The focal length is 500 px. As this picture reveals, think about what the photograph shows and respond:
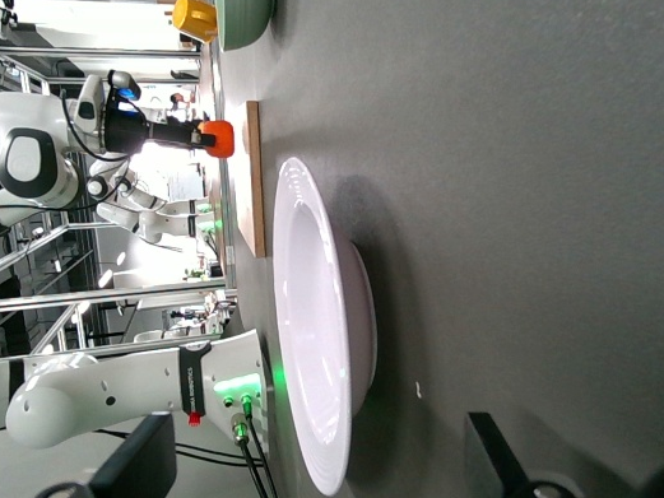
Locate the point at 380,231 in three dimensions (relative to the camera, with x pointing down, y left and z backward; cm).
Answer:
(-1.0, -2.7, -27.3)

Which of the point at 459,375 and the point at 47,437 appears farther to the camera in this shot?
the point at 47,437

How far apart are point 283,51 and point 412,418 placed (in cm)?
39.6

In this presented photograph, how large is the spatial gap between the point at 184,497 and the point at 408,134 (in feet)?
2.60

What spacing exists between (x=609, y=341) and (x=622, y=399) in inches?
0.56

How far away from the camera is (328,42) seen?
348mm

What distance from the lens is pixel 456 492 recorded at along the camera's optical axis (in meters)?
0.21

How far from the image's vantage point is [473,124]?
0.18m

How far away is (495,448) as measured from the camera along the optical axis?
0.408 feet

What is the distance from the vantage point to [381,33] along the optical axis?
251 mm

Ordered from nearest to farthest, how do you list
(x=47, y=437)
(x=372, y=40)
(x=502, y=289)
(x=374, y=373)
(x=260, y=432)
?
(x=502, y=289) → (x=372, y=40) → (x=374, y=373) → (x=47, y=437) → (x=260, y=432)

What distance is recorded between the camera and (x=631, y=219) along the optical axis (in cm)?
11.4

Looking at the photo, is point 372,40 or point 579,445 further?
point 372,40

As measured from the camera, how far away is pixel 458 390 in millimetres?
201

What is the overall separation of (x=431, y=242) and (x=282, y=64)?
37.0cm

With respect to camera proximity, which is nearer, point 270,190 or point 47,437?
point 270,190

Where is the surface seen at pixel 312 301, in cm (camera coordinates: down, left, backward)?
(4.1, 1.5, -38.9)

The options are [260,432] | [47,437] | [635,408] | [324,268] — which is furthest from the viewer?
[260,432]

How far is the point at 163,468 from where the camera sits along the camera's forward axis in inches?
5.66

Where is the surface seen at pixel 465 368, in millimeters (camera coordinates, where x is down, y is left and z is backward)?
(48, -53, -194)

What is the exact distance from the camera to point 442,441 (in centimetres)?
21.7

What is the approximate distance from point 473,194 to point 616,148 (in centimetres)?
6.5

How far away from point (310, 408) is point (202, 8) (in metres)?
0.86
